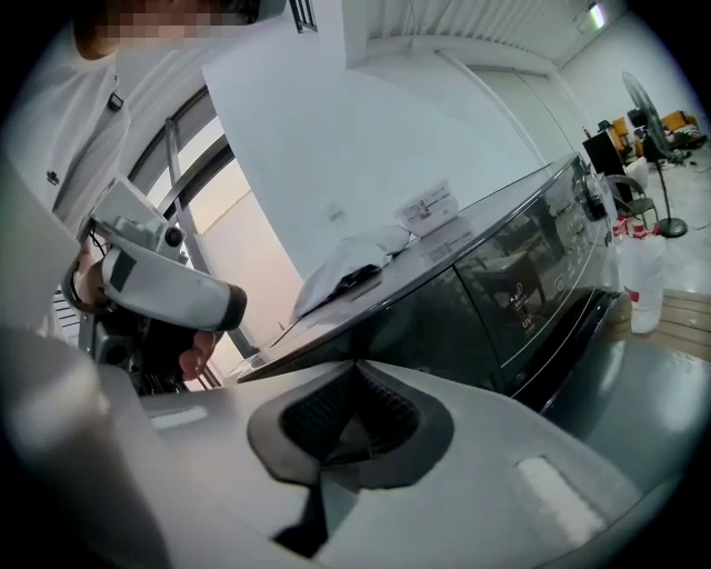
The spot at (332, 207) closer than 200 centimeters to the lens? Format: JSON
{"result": true}

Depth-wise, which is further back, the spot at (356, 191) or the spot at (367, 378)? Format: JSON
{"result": "spot at (356, 191)"}

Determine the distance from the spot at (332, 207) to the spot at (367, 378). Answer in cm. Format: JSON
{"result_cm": 99.5}

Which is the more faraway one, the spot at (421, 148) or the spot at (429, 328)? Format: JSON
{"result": "spot at (421, 148)"}

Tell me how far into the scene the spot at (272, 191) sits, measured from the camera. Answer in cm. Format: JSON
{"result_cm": 94.5}

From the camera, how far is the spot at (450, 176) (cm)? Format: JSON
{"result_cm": 89.5}

